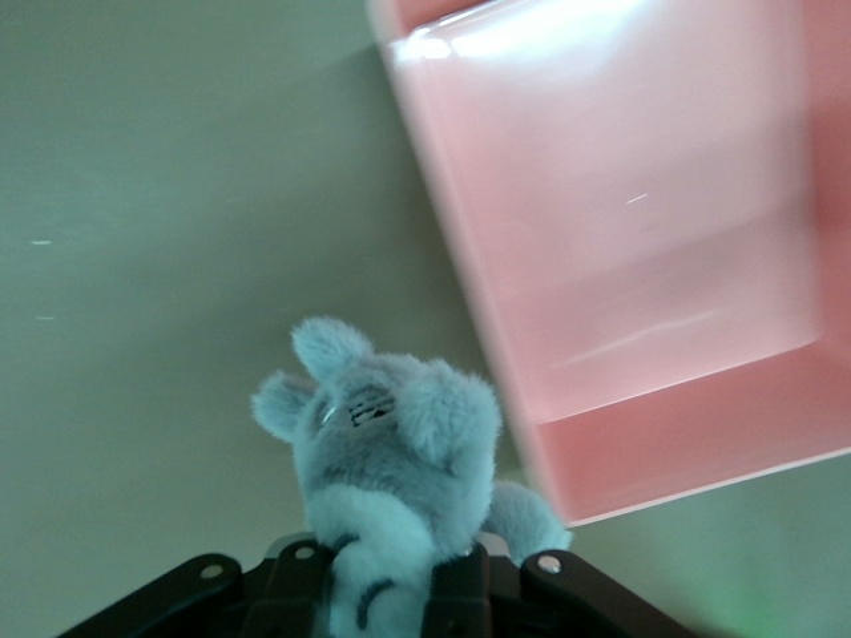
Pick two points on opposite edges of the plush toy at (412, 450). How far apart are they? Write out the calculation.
Real size ≈ 5.4 cm
Edges: (306, 508), (496, 406)
Apparent size = sqrt((496 - 306)^2 + (508 - 406)^2) = 216 px
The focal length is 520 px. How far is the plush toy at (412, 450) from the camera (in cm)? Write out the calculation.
Distance = focal length * real size / apparent size = 520 * 5.4 / 216 = 13.0 cm
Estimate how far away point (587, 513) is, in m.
0.33
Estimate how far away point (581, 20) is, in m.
0.30
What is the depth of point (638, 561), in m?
0.47
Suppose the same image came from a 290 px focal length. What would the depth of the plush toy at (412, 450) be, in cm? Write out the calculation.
Distance = focal length * real size / apparent size = 290 * 5.4 / 216 = 7.2 cm
